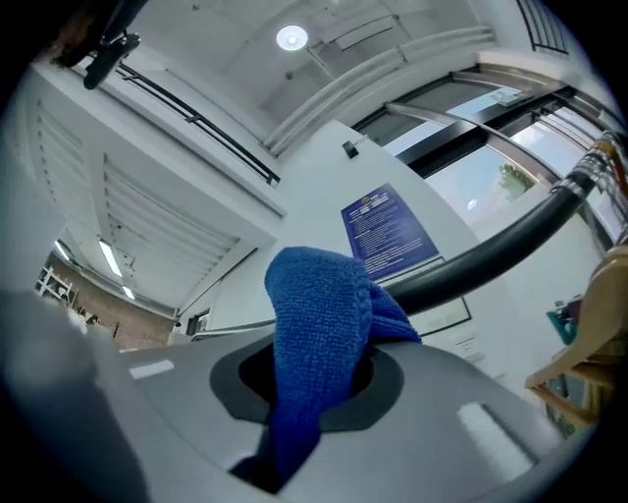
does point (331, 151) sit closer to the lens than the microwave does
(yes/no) microwave not found
At which pixel can you see the blue cloth, and how far away, in millimeters? (316, 323), 60 millimetres
